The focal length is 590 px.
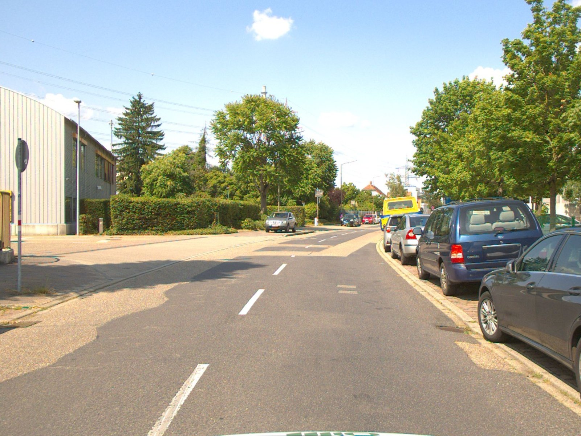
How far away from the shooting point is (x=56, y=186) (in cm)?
3782

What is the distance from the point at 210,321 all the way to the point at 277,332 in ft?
3.68

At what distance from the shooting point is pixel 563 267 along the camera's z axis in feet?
18.4

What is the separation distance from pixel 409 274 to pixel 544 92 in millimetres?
10714

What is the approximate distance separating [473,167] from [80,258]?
23263 mm

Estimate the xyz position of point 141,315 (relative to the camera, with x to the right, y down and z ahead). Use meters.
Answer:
(-2.20, 1.37, 8.71)

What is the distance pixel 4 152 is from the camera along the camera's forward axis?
36643 mm

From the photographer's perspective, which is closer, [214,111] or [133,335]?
[133,335]

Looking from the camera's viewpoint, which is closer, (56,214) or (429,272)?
(429,272)

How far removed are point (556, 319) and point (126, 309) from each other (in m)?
6.41

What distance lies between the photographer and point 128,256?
19815 millimetres

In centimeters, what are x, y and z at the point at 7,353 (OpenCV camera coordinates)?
(-307, 140, 643)

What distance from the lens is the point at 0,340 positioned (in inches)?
288

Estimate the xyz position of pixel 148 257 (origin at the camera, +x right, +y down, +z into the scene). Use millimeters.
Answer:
(-4717, 1232, 19568)

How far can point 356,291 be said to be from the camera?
11.4 metres

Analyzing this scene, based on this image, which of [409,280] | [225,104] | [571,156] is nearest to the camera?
[409,280]

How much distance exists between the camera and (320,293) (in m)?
10.8

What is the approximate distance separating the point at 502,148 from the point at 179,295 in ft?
50.3

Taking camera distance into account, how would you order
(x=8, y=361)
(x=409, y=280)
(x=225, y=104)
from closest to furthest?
(x=8, y=361), (x=409, y=280), (x=225, y=104)

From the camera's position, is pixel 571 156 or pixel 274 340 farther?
pixel 571 156

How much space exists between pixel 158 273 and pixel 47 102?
89.1ft

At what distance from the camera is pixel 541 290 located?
5912mm

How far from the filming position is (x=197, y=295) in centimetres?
1052
